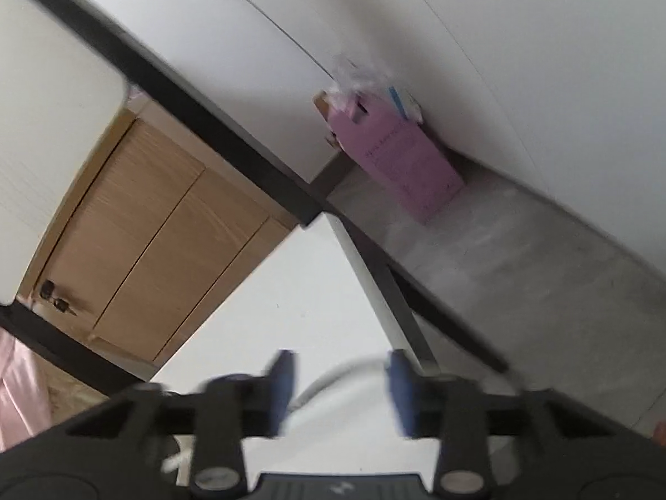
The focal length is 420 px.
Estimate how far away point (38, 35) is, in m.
0.23
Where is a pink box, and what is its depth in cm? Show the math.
Position in the image: (391, 147)
Edges: (369, 175), (418, 126)
Span in pixels = √((418 − 369)² + (175 − 126)²) = 69 px
Actual span ≈ 13.2 cm
Depth = focal length × actual span / span in pixels = 420 × 13.2 / 69 = 80.3 cm
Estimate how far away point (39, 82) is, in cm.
25.0
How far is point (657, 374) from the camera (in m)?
0.41
